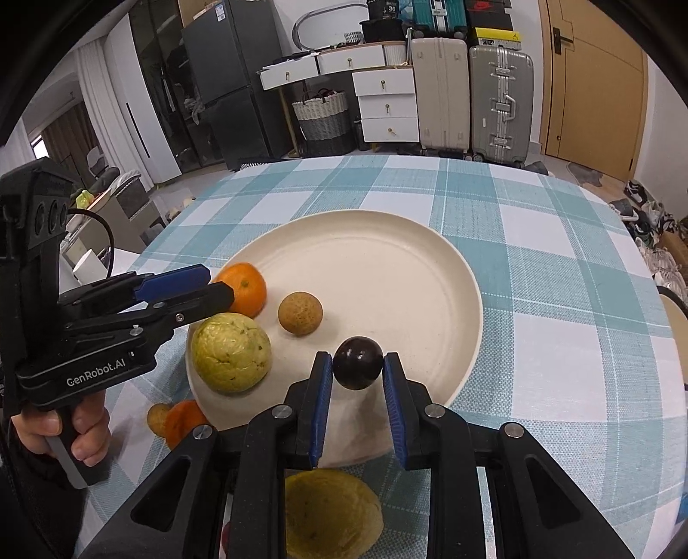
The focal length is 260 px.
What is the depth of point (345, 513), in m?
0.075
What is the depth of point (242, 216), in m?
0.323
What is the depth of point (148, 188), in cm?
237.3
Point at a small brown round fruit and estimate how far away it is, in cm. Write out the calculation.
Pixel: (300, 313)
Edge pixels: (280, 302), (319, 324)
Span in pixels = sqrt((319 - 280)^2 + (324 - 302)^2) = 45 px
True span ≈ 3.0 cm
Distance from the camera = focal length * true span / span in pixels = 260 * 3.0 / 45 = 17.3 cm
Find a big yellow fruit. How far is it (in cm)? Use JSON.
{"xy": [331, 512], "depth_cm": 7.4}
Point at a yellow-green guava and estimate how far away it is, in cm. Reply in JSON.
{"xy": [231, 353], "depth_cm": 13.7}
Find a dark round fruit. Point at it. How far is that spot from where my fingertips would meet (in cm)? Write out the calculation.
Where the fingertips would meet: at (358, 369), depth ≈ 12.9 cm
Dark round fruit: at (358, 362), depth ≈ 12.1 cm
Ahead = object depth - fingertip depth = 12.1 - 12.9 = -0.8 cm
Right of the fingertips ≈ 0.0 cm
Down from the fingertips ≈ -0.6 cm
Total distance = sqrt(ahead^2 + right^2 + down^2) = sqrt((-0.8)^2 + 0.0^2 + (-0.6)^2) = 1.0 cm
